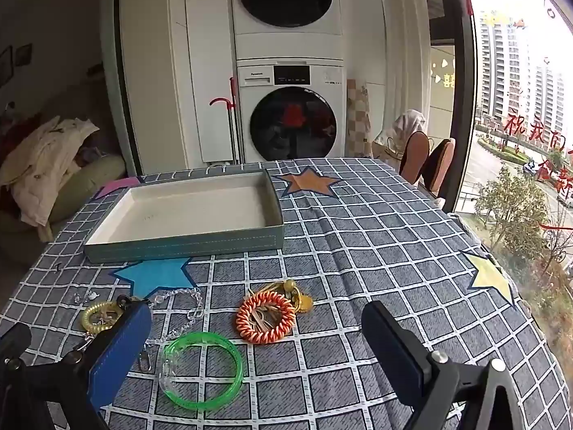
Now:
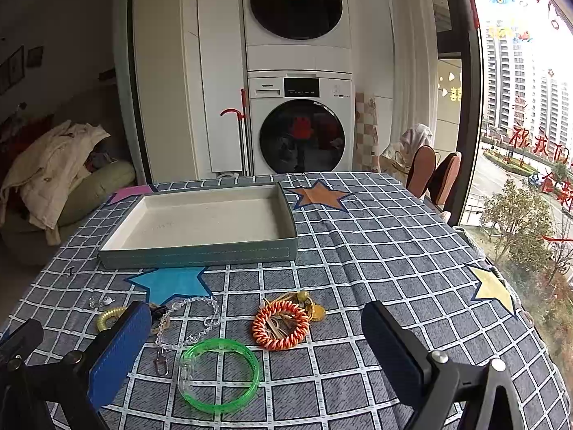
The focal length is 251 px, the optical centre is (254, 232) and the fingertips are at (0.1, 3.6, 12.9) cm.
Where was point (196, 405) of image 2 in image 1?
[179, 402]
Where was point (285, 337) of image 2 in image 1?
[270, 330]
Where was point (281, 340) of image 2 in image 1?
[266, 333]
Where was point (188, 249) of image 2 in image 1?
[172, 240]
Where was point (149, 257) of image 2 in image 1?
[133, 250]
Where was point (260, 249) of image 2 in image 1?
[245, 238]
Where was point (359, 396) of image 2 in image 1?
[349, 393]
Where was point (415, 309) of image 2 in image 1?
[409, 299]
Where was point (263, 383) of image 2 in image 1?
[247, 379]
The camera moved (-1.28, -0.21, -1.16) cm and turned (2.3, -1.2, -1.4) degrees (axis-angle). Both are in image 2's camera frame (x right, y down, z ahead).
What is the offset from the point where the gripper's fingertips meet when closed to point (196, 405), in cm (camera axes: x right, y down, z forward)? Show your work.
Match in image 1: (179, 402)
Lens distortion: too large to triangulate
Estimated depth ≈ 16.6 cm
Right of the camera ≈ -4.8 cm
Down from the camera ≈ 14.2 cm
From the fingertips = (right, down, depth) − fingertips = (-4.8, 14.2, 16.6) − (0.1, 3.6, 12.9) = (-4.9, 10.6, 3.7) cm
Between the fingers? no
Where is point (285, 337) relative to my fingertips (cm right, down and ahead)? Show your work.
Match in image 1: (270, 330)
Lens distortion: too large to triangulate
Estimated depth ≈ 22.1 cm
Right of the camera ≈ 2.9 cm
Down from the camera ≈ 9.9 cm
From the fingertips = (right, down, depth) − fingertips = (2.9, 9.9, 22.1) − (0.1, 3.6, 12.9) = (2.8, 6.3, 9.2) cm
Between the fingers? no
